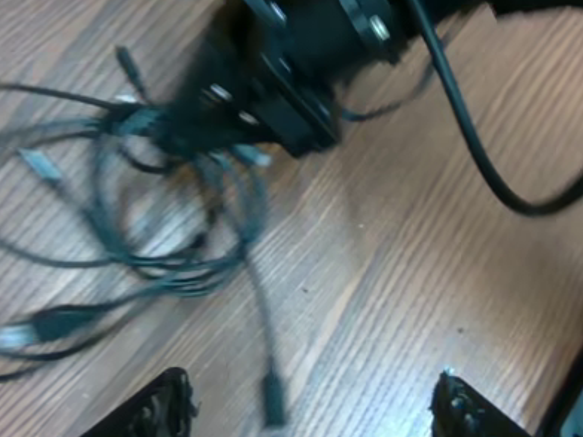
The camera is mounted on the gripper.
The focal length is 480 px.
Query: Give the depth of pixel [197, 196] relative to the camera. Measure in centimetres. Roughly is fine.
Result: roughly 36 centimetres
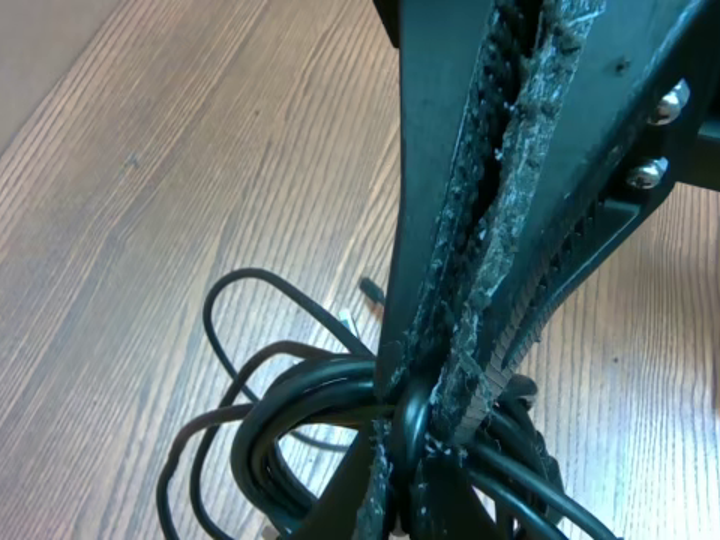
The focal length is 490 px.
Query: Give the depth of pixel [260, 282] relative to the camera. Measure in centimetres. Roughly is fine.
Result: roughly 46 centimetres
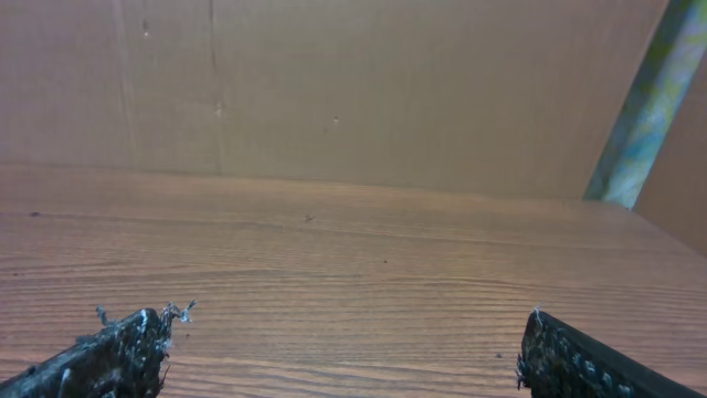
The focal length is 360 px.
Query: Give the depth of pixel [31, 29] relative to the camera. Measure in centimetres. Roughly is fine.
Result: roughly 53 centimetres
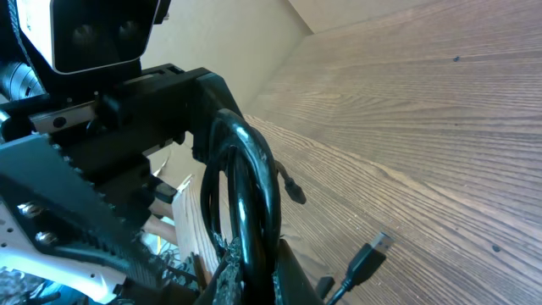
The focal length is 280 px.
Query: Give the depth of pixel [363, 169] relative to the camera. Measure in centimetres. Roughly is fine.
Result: roughly 43 centimetres
